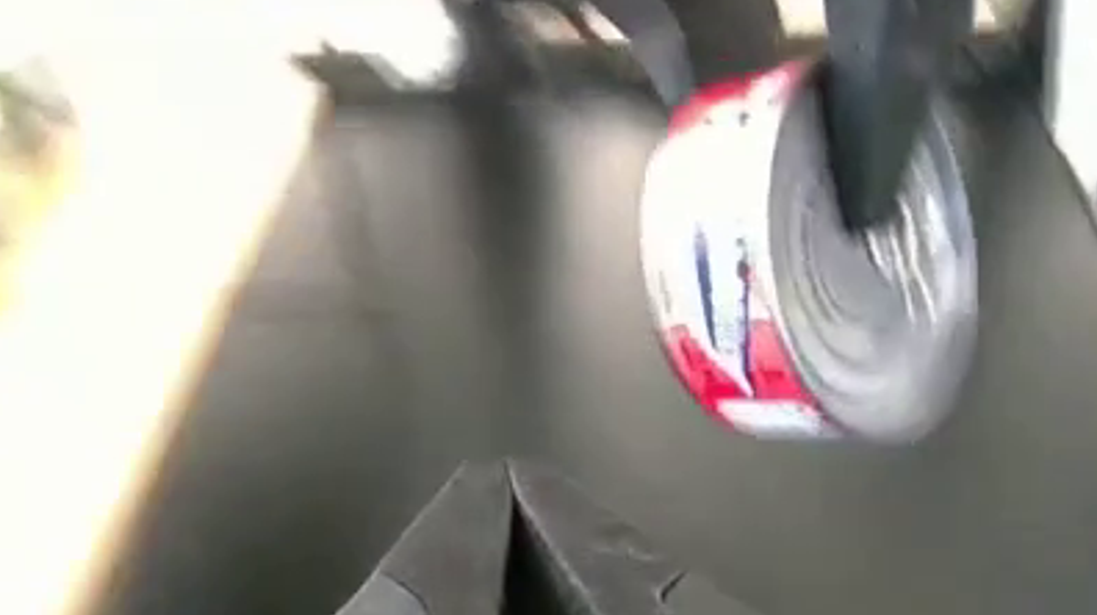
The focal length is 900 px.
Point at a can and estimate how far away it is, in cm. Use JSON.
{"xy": [815, 314], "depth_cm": 19.2}
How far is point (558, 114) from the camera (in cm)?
60.0
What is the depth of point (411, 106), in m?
0.635
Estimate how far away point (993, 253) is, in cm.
45.6
